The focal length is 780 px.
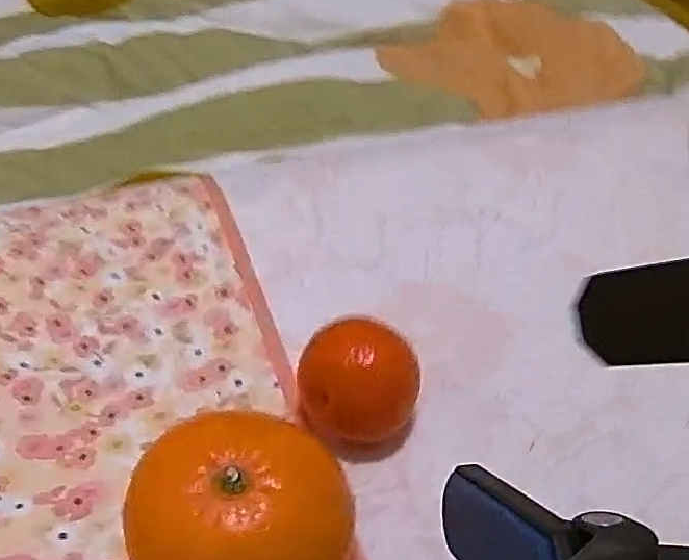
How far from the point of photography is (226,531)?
170mm

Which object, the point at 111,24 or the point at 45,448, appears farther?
the point at 111,24

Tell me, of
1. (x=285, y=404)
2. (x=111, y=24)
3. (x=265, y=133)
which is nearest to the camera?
(x=285, y=404)

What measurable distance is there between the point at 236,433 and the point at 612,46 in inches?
28.15

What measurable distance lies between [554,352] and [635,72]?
1.919 ft

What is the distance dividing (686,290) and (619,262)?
17.6 centimetres

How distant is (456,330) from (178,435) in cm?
11.7

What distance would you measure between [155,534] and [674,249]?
23.9 centimetres

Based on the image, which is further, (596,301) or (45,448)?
(45,448)

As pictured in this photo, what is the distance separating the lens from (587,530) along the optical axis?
0.105 metres

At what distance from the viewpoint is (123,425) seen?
23.5 centimetres

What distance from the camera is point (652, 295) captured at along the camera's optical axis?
0.448 feet

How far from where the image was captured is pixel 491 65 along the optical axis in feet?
2.423

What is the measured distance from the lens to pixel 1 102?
65.1 centimetres

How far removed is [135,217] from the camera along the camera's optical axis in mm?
302

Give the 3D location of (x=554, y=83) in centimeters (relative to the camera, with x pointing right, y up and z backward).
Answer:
(20.7, 18.8, -72.1)

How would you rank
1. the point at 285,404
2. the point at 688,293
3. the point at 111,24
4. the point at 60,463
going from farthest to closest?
1. the point at 111,24
2. the point at 285,404
3. the point at 60,463
4. the point at 688,293

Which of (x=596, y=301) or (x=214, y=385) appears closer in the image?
(x=596, y=301)

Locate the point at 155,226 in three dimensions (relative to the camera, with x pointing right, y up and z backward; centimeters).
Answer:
(-7.4, 2.1, -29.9)

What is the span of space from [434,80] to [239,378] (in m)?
0.520

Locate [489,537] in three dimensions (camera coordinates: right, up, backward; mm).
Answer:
(26, -43, -126)

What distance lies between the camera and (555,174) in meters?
0.335

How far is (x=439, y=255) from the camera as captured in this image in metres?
0.296
